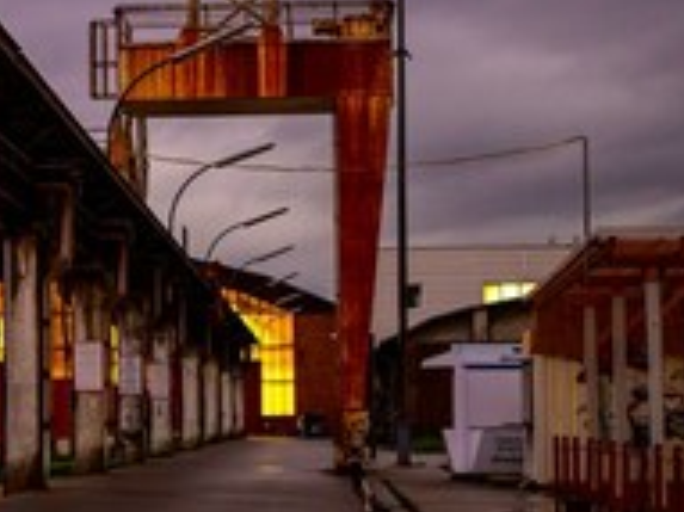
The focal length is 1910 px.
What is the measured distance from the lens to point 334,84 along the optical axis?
4418 cm

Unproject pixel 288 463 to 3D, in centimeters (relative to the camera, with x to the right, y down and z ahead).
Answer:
(-147, 553, 5182)

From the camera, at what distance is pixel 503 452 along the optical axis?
1563 inches

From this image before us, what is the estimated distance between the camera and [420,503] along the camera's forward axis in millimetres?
29840

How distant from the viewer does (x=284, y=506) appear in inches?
1109

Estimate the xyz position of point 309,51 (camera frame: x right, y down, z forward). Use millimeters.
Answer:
(-738, -4717, 44396)

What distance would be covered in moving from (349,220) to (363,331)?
12.0 ft

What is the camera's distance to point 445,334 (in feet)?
261

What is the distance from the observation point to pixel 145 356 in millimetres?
55059

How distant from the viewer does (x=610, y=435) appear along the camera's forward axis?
30.4 meters

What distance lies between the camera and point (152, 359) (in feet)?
191

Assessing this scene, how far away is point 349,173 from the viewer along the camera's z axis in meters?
45.2

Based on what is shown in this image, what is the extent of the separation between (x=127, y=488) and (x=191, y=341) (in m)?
42.5

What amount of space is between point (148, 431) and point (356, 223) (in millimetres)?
10760

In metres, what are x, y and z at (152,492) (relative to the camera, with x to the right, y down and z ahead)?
(-3.18, 3.97, 32.26)
